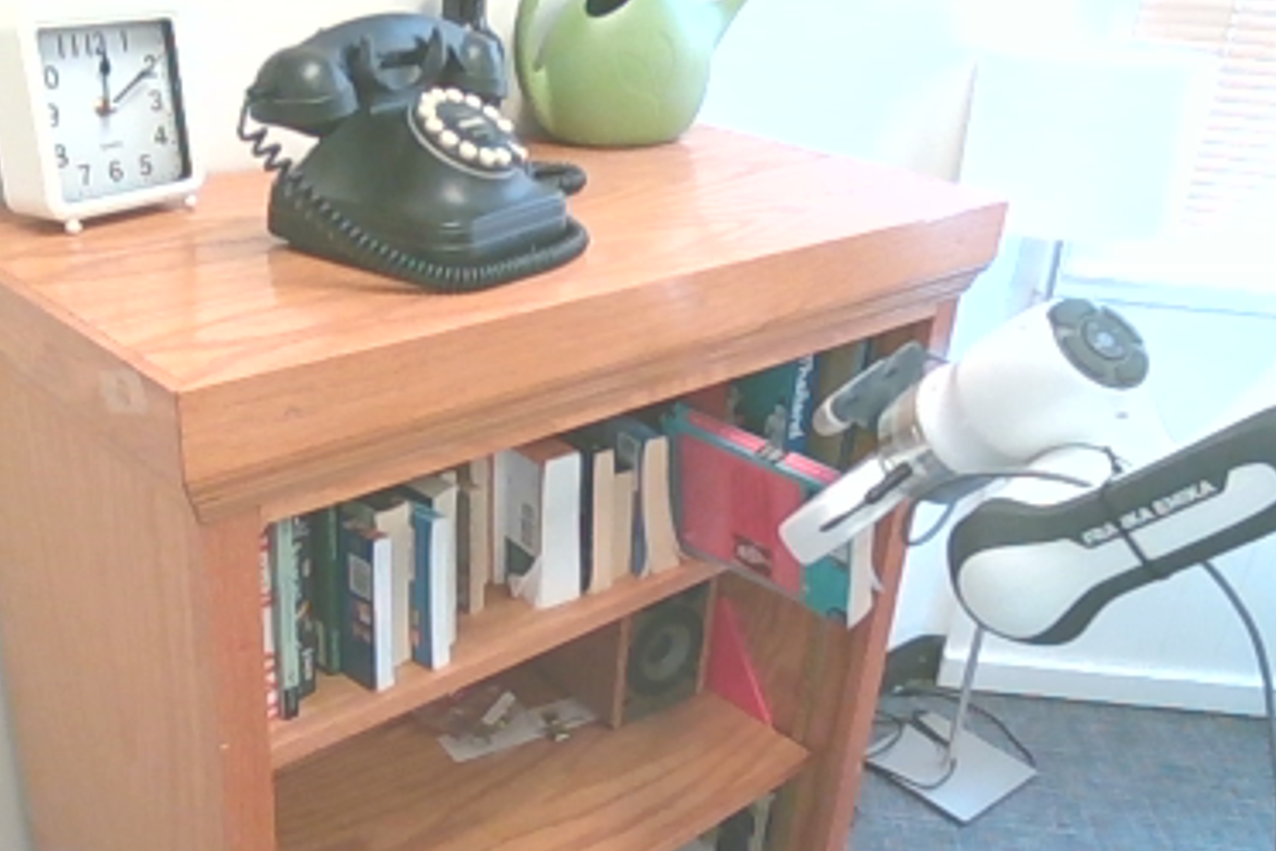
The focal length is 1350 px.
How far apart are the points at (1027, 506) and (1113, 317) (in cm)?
13.0
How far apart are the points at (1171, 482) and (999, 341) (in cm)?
15.8
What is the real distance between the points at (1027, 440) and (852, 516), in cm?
13.0
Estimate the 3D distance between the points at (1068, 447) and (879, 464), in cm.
13.4
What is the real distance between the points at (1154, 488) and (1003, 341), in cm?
14.9
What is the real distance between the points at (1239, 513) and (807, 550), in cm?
31.1
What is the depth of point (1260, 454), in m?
0.70
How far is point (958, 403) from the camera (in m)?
0.89
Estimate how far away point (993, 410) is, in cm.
86.7
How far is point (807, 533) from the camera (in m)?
0.98
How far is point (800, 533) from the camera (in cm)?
98.1
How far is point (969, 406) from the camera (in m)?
0.88
